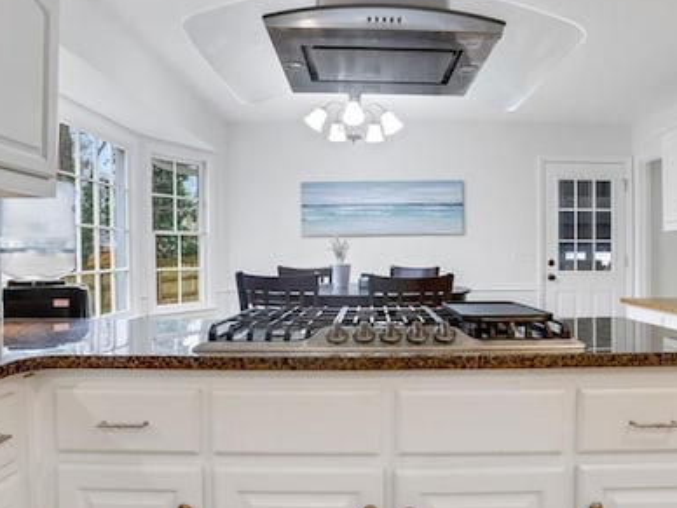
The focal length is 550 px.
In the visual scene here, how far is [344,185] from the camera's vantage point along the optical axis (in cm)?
513

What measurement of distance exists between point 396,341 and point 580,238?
14.0 feet

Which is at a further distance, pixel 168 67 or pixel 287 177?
pixel 287 177

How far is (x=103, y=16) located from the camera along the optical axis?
2842mm

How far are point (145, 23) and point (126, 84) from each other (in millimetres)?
340

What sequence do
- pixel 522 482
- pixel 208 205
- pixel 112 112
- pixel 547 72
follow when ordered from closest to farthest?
1. pixel 522 482
2. pixel 547 72
3. pixel 112 112
4. pixel 208 205

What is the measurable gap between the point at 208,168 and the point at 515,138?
2.83 metres

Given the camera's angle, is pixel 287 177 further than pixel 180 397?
Yes

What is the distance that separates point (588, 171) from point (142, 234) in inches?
157

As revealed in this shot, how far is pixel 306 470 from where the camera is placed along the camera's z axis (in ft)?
4.32

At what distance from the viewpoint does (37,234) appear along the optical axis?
2.58m

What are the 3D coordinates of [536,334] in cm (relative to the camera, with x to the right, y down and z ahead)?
(53, 22, 144)

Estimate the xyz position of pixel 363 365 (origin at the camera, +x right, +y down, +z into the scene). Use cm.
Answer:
(6, 26, 128)

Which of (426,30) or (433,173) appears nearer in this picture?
(426,30)

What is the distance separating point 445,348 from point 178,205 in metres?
3.80

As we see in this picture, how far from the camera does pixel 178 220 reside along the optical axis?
4.73 meters

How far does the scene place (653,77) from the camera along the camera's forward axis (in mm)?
3717

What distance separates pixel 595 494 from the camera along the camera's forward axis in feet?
4.16

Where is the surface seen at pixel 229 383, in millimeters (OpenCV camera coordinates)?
(-256, 308, 1336)

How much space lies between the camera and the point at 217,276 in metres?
5.04

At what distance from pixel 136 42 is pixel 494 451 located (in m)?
2.96

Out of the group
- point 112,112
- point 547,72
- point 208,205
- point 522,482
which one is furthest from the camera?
point 208,205

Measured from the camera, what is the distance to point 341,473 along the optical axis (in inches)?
51.4
